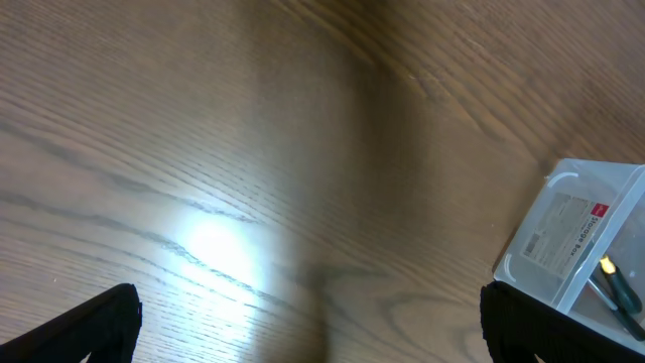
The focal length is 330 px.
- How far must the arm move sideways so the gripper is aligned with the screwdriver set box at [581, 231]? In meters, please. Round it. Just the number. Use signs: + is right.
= +0.24
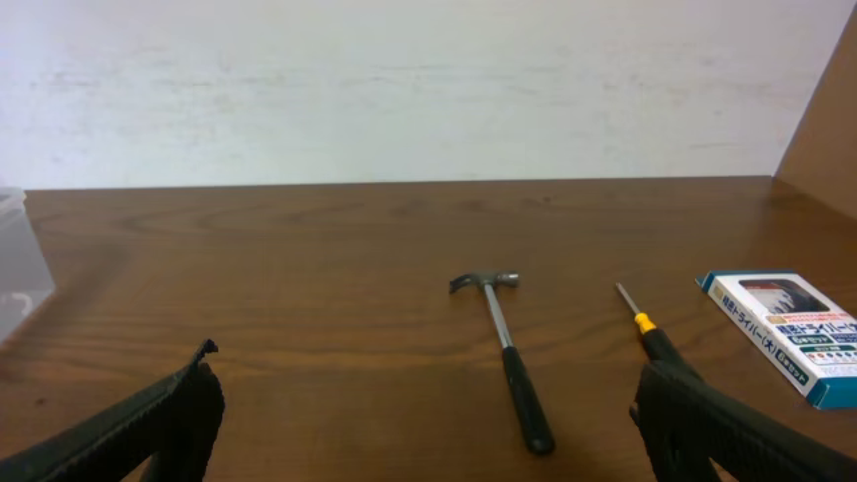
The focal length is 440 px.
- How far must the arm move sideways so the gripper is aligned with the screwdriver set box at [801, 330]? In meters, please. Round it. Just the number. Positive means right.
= +0.28
